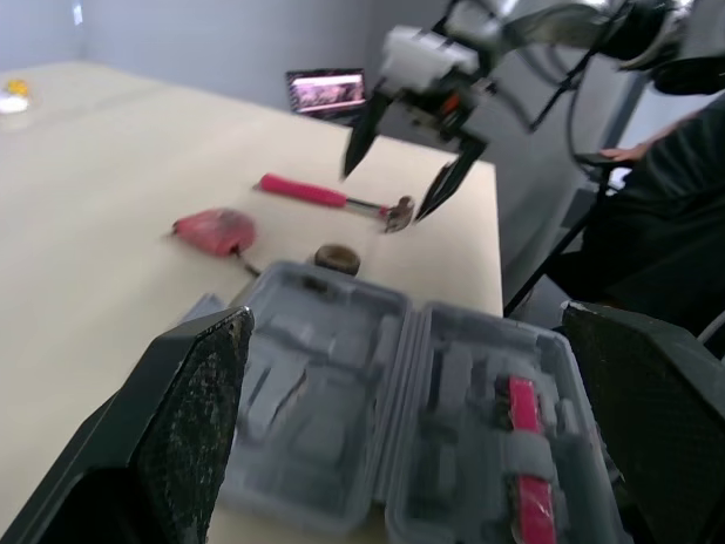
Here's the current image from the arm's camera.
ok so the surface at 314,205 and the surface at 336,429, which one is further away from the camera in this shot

The surface at 314,205

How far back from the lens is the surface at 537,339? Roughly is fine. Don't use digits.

Thirteen inches

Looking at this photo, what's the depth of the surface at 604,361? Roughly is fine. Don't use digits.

Three inches

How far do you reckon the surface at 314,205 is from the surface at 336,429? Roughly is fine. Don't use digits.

Twelve inches

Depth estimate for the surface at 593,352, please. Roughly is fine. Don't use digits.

Four inches

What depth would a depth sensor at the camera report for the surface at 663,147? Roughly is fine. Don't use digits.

Thirty-seven inches

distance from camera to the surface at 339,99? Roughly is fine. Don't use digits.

Forty-four inches

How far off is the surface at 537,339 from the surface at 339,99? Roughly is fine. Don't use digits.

Thirty-seven inches

